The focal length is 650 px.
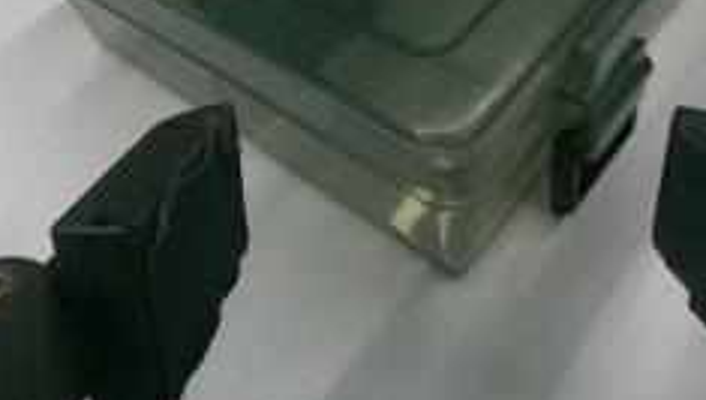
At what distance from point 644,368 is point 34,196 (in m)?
0.141

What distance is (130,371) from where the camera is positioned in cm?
7.7

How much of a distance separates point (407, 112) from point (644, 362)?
0.067m

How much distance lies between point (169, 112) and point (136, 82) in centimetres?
1.6

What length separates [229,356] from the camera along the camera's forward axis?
0.434 feet

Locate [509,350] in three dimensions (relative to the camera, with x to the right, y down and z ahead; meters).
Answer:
(0.030, 0.029, 0.123)

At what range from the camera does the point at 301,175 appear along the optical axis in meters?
0.152

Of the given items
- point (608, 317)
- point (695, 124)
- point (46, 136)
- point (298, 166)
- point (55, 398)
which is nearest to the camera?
point (55, 398)

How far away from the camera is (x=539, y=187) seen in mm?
139

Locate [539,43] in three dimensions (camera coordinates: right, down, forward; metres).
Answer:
(0.029, -0.024, 0.099)

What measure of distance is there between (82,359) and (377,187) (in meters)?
0.062

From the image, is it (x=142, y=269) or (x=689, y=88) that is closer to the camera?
(x=142, y=269)

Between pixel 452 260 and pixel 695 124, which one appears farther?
pixel 452 260

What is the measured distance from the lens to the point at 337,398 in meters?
0.124

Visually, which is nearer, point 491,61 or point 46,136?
point 491,61

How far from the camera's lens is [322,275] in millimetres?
139

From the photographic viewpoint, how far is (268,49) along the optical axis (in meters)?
0.109

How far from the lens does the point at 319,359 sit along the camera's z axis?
12.9 cm

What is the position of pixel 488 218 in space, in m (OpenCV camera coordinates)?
(0.025, 0.003, 0.120)

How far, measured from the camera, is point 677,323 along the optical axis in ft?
0.394

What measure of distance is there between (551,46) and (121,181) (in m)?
0.066

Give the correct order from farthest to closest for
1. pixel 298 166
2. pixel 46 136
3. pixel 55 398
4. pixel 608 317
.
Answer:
pixel 46 136, pixel 298 166, pixel 608 317, pixel 55 398
